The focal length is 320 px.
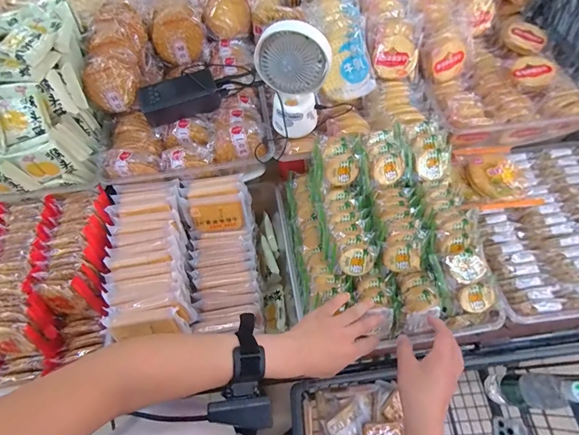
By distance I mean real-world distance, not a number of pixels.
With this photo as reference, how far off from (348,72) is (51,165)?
1.678 feet

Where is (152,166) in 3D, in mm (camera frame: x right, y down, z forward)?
(-223, -84, 499)

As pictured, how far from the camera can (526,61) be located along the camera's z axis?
60.5 centimetres

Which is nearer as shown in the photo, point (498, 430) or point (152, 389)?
point (152, 389)

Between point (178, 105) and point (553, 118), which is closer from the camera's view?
point (178, 105)

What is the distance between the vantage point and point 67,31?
47.5 cm

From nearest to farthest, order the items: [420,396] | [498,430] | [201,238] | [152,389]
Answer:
[152,389] < [420,396] < [201,238] < [498,430]

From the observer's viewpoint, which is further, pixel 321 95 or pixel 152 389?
pixel 321 95

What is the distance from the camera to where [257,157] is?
1.737ft

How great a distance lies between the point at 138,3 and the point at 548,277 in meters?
0.819

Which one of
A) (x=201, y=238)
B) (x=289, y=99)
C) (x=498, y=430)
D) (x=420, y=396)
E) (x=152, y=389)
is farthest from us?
(x=498, y=430)

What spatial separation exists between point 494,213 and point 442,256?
0.578ft

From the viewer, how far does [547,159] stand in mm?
648

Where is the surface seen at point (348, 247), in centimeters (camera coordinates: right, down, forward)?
(8.4, 4.2, 48.8)

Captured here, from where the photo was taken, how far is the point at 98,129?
0.545m

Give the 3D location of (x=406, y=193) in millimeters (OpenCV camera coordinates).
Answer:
(180, -41, 523)

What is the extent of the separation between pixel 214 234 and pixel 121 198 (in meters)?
0.171

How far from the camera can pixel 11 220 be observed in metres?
0.498

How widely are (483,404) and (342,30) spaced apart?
2.923 feet

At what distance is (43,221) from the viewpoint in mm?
494

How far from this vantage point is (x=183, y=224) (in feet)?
1.882

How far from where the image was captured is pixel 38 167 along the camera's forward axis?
1.506 feet

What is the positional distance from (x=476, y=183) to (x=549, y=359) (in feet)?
1.509
